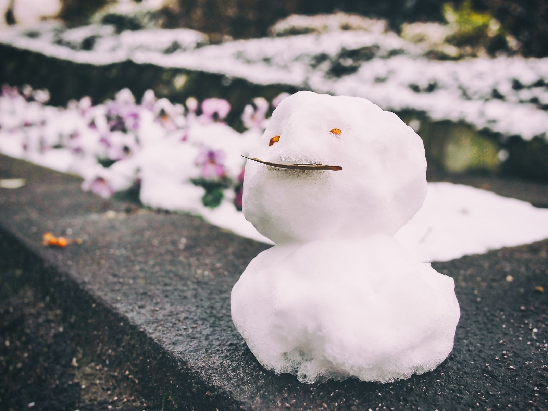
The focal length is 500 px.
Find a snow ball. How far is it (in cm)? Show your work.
Position in the image: (346, 311)
Edges: (232, 302), (457, 319)
Span in the image = √((457 - 232)² + (319 - 302)²) = 226 px
True span ≈ 14.2 cm
Depth = focal length · true span / span in the image = 500 · 14.2 / 226 = 31.4 cm
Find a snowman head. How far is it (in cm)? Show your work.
Position in the image: (331, 188)
Edges: (244, 182), (425, 160)
Span in the image = √((425 - 244)² + (182 - 160)²) = 182 px
True span ≈ 11.7 cm
Depth = focal length · true span / span in the image = 500 · 11.7 / 182 = 32.1 cm
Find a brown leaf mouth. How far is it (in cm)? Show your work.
Position in the image: (297, 165)
Edges: (243, 156), (341, 169)
Span in the image = √((341 - 243)² + (169 - 156)²) = 99 px
True span ≈ 6.0 cm
Depth = focal length · true span / span in the image = 500 · 6.0 / 99 = 30.3 cm
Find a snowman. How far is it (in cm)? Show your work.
Position in the image: (340, 247)
Edges: (316, 94), (360, 378)
Span in the image = √((360 - 316)² + (378 - 94)²) = 287 px
True span ≈ 18.3 cm
Depth = focal length · true span / span in the image = 500 · 18.3 / 287 = 31.9 cm
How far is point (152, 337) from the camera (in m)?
0.384
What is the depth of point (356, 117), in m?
0.321
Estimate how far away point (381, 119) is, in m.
0.331
